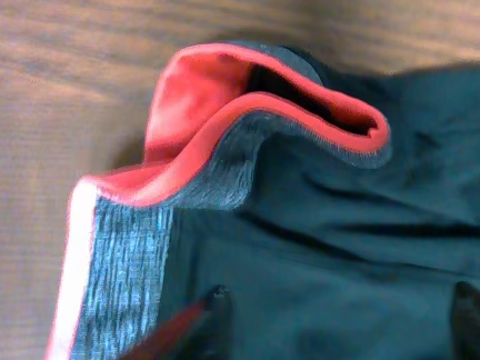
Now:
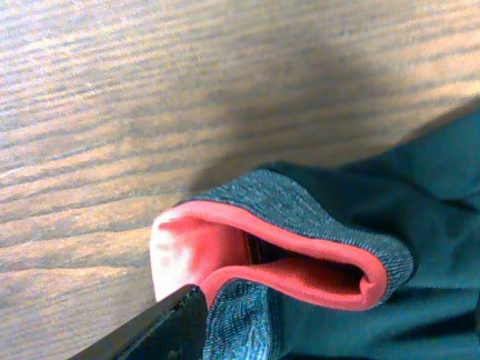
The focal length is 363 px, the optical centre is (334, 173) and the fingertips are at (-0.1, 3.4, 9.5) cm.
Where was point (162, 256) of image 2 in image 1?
[172, 89]
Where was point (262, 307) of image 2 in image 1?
[253, 155]
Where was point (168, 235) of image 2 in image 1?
[184, 70]
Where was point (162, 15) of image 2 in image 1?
out of view
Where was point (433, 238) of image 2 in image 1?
[402, 153]
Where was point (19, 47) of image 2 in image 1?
out of view
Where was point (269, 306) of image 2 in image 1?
[257, 157]
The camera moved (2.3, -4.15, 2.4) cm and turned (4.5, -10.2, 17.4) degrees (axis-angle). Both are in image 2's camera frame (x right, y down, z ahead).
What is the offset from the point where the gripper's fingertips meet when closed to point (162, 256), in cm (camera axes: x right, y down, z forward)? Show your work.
Match in image 1: (172, 89)
Lens distortion: small
Corrected for the turn = (172, 89) rotated by (-4.5, 10.2, -17.4) degrees = (233, 161)
Shift in y = 161 − 256 = -95 px
Pixels from centre = 161 − 173 = -12 px
Depth = (focal length × move down − pixels from centre × move ahead) ÷ shift = (363 × (-4.15) − (-12) × 2.4) ÷ (-95) = (-1506.45 − (-28.8)) ÷ (-95) = -1477.65 ÷ (-95) = 15.6 cm
Right of the camera = (x − centre x) × depth ÷ focal length = (162 − 334) × 15.6 ÷ 363 = -7.4 cm
Down from the camera = (y − centre y) × depth ÷ focal length = (256 − 173) × 15.6 ÷ 363 = 3.6 cm
From the fingertips = (right, down, depth) − fingertips = (-7.4, 3.6, 15.6) − (-0.1, 3.4, 9.5) = (-7.3, 0.2, 6.1) cm
Is that point where the fingertips would close? no
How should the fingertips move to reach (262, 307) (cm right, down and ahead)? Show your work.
Match in image 1: (253, 155)
Lens distortion: small
Corrected for the turn = (253, 155) rotated by (-4.5, 10.2, -17.4) degrees = (321, 198)
Shift in y = 198 − 307 = -109 px
Pixels from centre = 198 − 173 = 25 px
Depth = (focal length × move down − pixels from centre × move ahead) ÷ shift = (363 × (-4.15) − 25 × 2.4) ÷ (-109) = (-1506.45 − 60) ÷ (-109) = -1566.45 ÷ (-109) = 14.4 cm
Right of the camera = (x − centre x) × depth ÷ focal length = (262 − 334) × 14.4 ÷ 363 = -2.9 cm
Down from the camera = (y − centre y) × depth ÷ focal length = (307 − 173) × 14.4 ÷ 363 = 5.3 cm
From the fingertips = (right, down, depth) − fingertips = (-2.9, 5.3, 14.4) − (-0.1, 3.4, 9.5) = (-2.8, 1.9, 4.9) cm
Is that point where the fingertips would close? no
